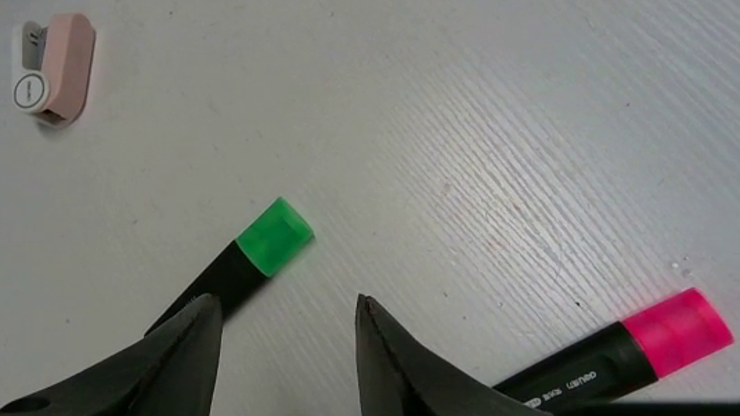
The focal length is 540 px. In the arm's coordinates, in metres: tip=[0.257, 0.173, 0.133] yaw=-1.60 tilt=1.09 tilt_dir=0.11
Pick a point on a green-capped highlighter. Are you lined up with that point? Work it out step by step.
Green-capped highlighter: at (275, 237)
Where the gripper would land if lowered vertically: (362, 328)
Offset right in the image ≈ -0.040 m
Offset up in the image ≈ 0.045 m
Image right, in the arm's axes = (cos(yaw), sin(yaw)) = (cos(-1.60), sin(-1.60)) = (-0.029, -1.000)
Image up, in the arm's axes = (-sin(yaw), cos(yaw)) = (1.000, -0.029)
Move = offset right × image right + offset up × image up = -0.040 × (-0.029, -1.000) + 0.045 × (1.000, -0.029) = (0.046, 0.039) m
Goal = tip + move = (0.257, 0.173) + (0.046, 0.039) = (0.303, 0.212) m
Distance to move = √(0.046² + 0.039²) = 0.060 m
Lined up (within 0.02 m)? 0.060 ≥ 0.02, so no
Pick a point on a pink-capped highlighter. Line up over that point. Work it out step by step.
Pink-capped highlighter: at (642, 344)
Where the gripper would land if lowered vertically: (362, 328)
Offset right in the image ≈ 0.117 m
Offset up in the image ≈ -0.008 m
Image right, in the arm's axes = (cos(yaw), sin(yaw)) = (cos(-1.60), sin(-1.60)) = (-0.029, -1.000)
Image up, in the arm's axes = (-sin(yaw), cos(yaw)) = (1.000, -0.029)
Move = offset right × image right + offset up × image up = 0.117 × (-0.029, -1.000) + (-0.008) × (1.000, -0.029) = (-0.011, -0.117) m
Goal = tip + move = (0.257, 0.173) + (-0.011, -0.117) = (0.246, 0.056) m
Distance to move = √((-0.011)² + (-0.117)²) = 0.118 m
Already lined up (within 0.02 m)? 0.118 ≥ 0.02, so no
